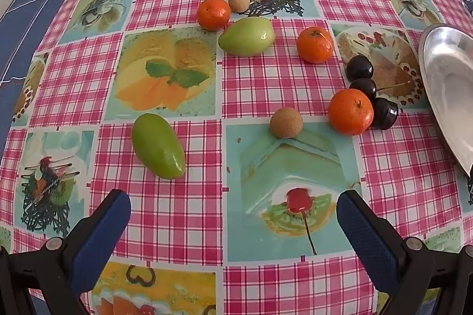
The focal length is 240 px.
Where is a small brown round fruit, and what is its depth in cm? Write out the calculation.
Pixel: (285, 122)
Opposite edges: (269, 123), (303, 123)
Apparent size = 303 − 269 = 34 px
Physical size ≈ 2.7 cm
Distance = focal length × physical size ÷ apparent size = 240 × 2.7 ÷ 34 = 19.1 cm
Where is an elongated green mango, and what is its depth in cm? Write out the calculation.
Pixel: (157, 146)
Opposite edges: (137, 157), (178, 137)
Apparent size = √((178 − 137)² + (157 − 137)²) = 46 px
Physical size ≈ 3.6 cm
Distance = focal length × physical size ÷ apparent size = 240 × 3.6 ÷ 46 = 18.8 cm
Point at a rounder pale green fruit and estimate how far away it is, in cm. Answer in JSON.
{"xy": [247, 36], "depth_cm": 21.5}
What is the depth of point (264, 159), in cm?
19.9
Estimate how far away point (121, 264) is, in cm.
16.6
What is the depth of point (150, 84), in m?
0.237
